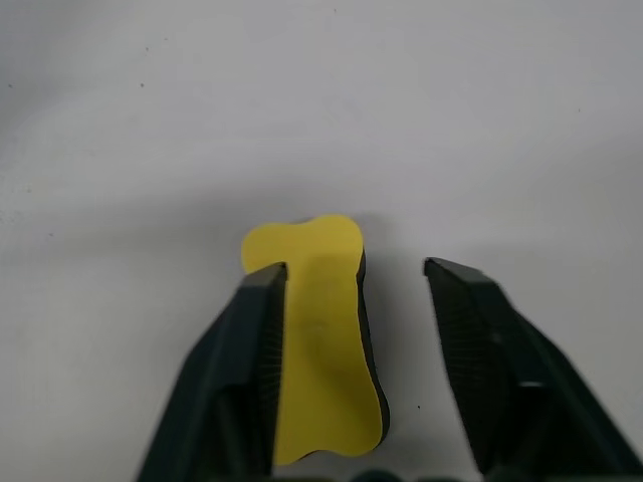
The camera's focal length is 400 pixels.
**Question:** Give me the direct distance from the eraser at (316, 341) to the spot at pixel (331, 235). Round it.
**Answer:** 3cm

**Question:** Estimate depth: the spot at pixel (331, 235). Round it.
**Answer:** 12cm

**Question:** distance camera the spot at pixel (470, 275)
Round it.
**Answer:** 8cm

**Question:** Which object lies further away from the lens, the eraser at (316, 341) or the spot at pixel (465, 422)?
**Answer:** The eraser at (316, 341)

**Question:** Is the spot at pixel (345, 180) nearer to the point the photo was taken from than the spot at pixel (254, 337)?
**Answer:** Nope

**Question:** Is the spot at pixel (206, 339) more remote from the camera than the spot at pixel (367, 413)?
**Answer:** Nope

